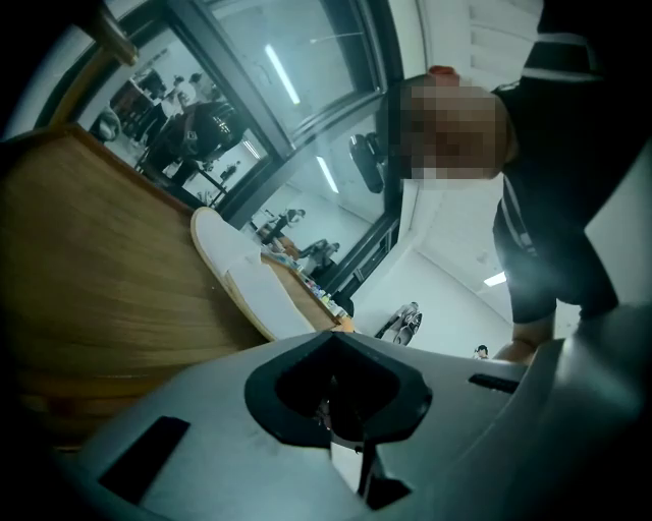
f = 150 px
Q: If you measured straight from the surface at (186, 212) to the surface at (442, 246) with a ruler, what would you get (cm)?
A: 390.8
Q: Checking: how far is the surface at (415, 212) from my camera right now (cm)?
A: 246.5
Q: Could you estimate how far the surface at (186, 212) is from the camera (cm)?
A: 21.4
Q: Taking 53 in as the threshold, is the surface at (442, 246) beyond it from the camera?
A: Yes.
